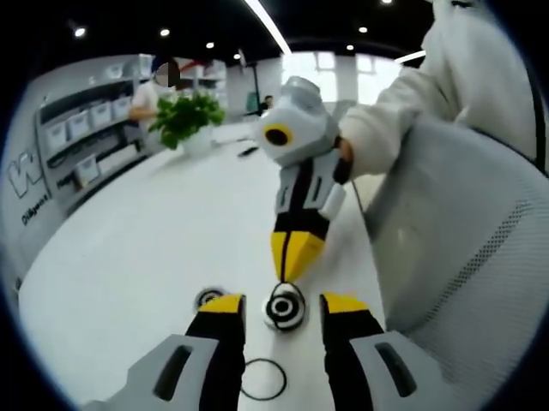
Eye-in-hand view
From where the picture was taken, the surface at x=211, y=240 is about 26.9 cm away.
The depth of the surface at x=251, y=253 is 24.3 cm.
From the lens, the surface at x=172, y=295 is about 18.3 cm away.
